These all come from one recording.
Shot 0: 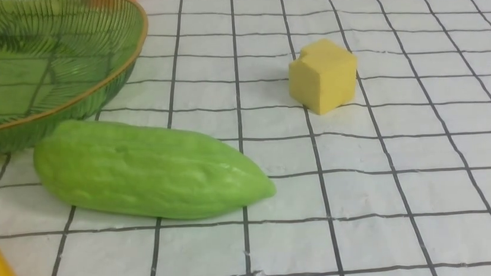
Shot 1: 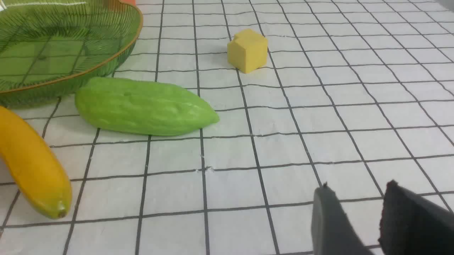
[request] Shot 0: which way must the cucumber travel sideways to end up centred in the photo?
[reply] right
